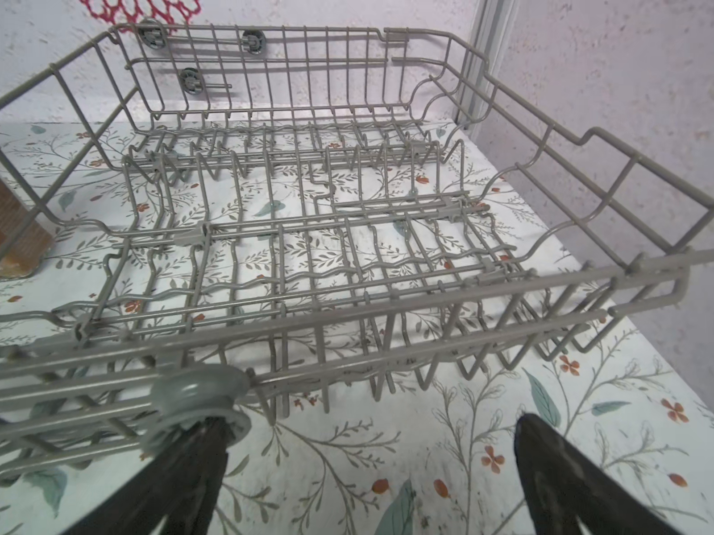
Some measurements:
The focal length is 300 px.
the spot at x=667, y=445 depth from viewpoint ... 16.8 centimeters
depth reading for the spot at x=347, y=210 ... 29.6 centimeters
camera-to-spot at x=181, y=34 distance ... 39.4 centimeters
closest to lens, the spot at x=655, y=68 or the spot at x=35, y=104 ... The spot at x=655, y=68
distance camera to the spot at x=250, y=467 ... 15.8 centimeters
Euclidean distance the spot at x=35, y=104 to the spot at x=439, y=173 ... 54.4 centimeters
